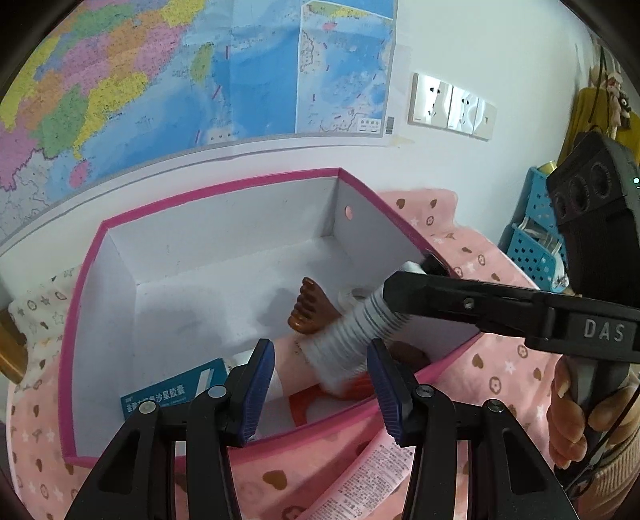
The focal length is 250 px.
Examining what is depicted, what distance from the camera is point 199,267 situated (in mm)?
290

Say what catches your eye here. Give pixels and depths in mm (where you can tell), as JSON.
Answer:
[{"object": "white tube", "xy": [352, 332]}, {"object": "teal carton", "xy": [176, 390], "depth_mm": 149}, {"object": "pink box", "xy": [224, 188], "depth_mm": 236}]

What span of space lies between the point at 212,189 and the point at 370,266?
19.5cm

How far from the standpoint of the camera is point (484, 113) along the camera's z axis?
317mm

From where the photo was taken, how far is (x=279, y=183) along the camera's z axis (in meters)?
0.26

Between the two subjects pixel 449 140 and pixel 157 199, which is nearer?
pixel 157 199

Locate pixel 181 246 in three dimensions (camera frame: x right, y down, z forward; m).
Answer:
(-0.167, -0.041, 0.257)

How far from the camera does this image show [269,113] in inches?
8.99

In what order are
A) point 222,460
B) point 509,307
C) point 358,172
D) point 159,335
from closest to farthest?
point 222,460, point 509,307, point 159,335, point 358,172

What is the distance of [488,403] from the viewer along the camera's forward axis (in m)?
0.06

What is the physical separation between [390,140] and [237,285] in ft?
0.97

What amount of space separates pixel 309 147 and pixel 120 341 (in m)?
0.31

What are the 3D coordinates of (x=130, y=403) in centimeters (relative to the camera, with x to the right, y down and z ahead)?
(-16.0, 10.3, 14.0)

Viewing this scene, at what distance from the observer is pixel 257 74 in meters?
0.19

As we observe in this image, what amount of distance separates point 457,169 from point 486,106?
16.1 cm

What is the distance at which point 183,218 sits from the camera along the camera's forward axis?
0.23m

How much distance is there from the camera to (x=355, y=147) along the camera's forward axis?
304 mm

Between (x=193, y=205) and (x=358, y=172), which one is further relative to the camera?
(x=358, y=172)
